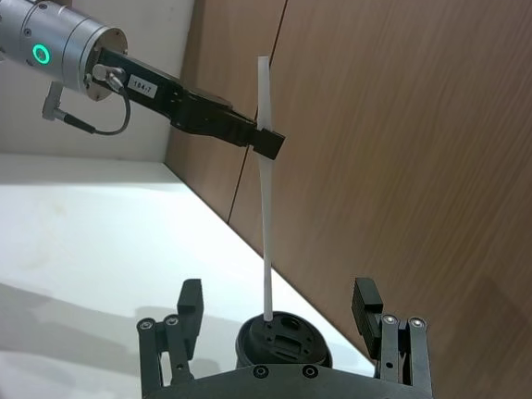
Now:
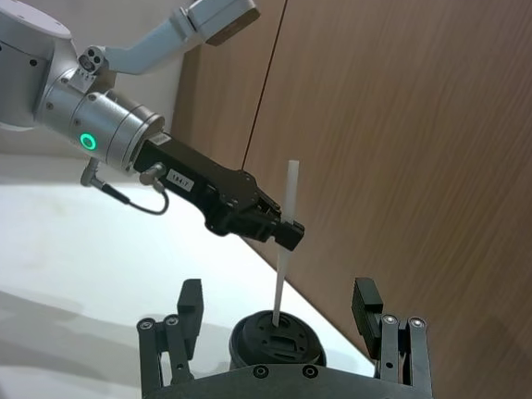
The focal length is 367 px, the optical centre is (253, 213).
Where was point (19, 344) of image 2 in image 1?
[21, 343]
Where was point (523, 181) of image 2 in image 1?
[523, 182]
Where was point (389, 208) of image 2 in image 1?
[390, 208]
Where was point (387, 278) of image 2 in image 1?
[387, 278]
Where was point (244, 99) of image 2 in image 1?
[245, 99]
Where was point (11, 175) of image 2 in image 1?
[13, 175]
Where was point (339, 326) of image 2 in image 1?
[339, 326]
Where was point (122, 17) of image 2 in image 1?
[124, 17]
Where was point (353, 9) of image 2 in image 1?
[354, 10]
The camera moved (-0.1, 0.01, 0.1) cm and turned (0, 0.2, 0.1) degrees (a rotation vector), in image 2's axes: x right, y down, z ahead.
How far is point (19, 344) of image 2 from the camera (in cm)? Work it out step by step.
In image 1: (21, 343)
Lens distortion: small
With the camera's turn undone = (21, 343) rotated by (0, -0.2, -0.1) degrees = (19, 344)
Shift in x = 19 - 19 = 0 px, too small to triangulate
Estimated depth ≈ 37.3 cm
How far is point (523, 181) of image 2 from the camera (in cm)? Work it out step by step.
In image 1: (523, 182)
Lens distortion: small
With the camera's turn undone = (523, 182) rotated by (0, -0.2, -0.1) degrees = (521, 182)
Shift in x = 521 - 523 = -2 px, too small to triangulate
Estimated depth ≈ 35.8 cm
